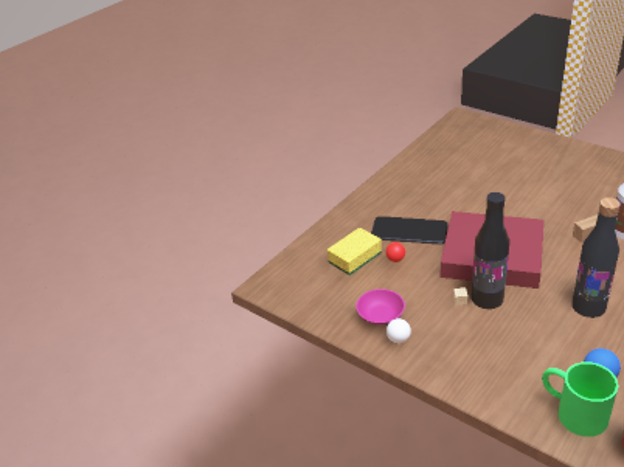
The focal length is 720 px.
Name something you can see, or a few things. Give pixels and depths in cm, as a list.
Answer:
- phone (410,230): 149.9 cm
- box (520,249): 137.1 cm
- mug (582,410): 104.2 cm

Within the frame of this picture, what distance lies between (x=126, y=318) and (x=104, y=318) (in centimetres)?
8.6

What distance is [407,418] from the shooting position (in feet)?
7.39

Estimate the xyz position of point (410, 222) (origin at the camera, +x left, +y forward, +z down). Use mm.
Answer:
(-211, 1520, -23)

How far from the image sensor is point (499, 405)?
1134 mm

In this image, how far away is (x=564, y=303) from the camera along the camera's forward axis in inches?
51.20

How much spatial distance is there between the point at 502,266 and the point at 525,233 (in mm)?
192

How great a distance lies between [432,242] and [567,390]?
48.4cm

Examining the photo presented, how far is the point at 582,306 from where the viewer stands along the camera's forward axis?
4.132 feet

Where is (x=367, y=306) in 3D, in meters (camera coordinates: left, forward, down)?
(-0.103, 1.331, 0.136)

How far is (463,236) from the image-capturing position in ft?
4.65

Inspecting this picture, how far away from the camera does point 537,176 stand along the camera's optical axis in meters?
1.63

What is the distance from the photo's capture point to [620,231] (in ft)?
4.67

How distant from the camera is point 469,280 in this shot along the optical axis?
4.492 feet
